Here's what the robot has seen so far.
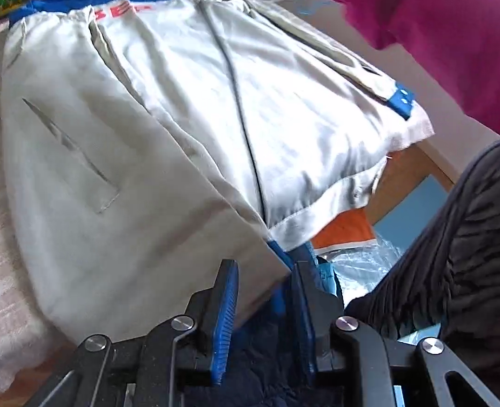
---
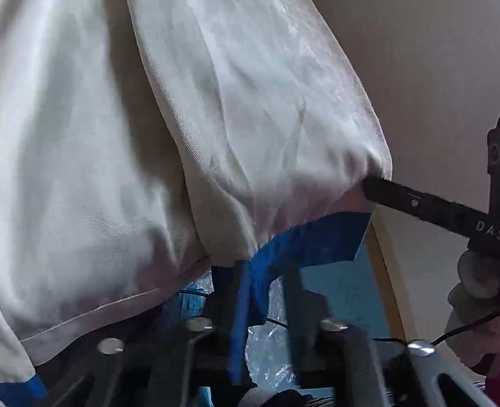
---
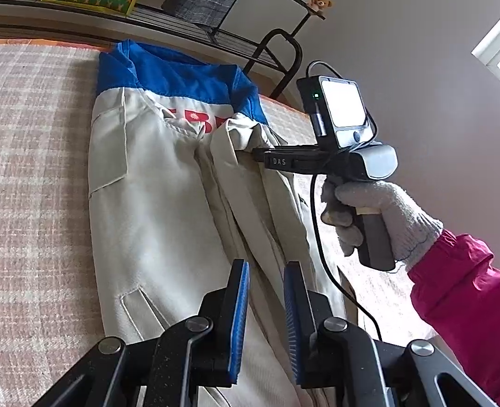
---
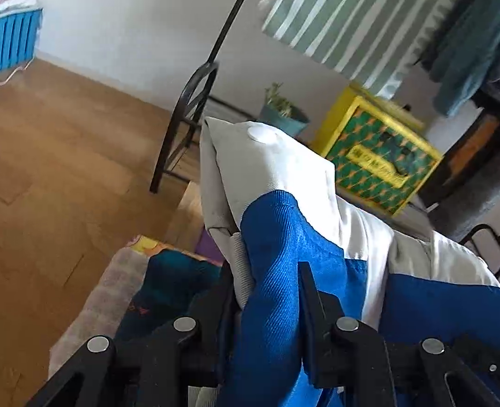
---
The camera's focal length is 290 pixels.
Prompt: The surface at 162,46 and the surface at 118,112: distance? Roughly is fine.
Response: 34 cm.

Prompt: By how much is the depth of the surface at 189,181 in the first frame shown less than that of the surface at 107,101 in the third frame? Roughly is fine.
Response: 13 cm.

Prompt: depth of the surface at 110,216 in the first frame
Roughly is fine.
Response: 16 cm.

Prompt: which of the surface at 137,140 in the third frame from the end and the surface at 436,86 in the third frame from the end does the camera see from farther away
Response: The surface at 436,86 in the third frame from the end.

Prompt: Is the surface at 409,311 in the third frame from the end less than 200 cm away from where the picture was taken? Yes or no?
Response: Yes.

